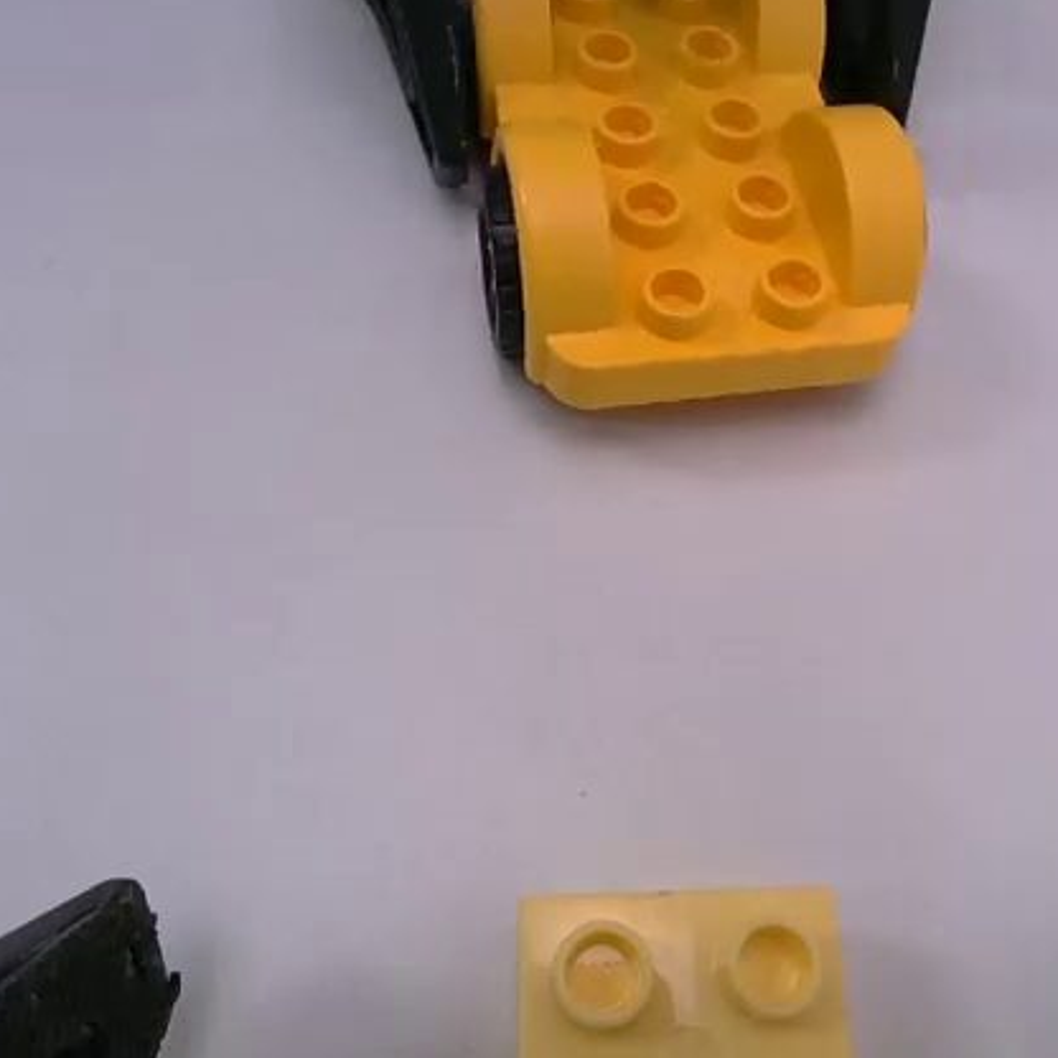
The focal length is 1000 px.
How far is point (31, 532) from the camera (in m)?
0.131
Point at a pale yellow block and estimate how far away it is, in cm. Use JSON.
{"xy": [693, 1026], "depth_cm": 9.3}
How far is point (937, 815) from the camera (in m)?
0.127
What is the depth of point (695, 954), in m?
0.097
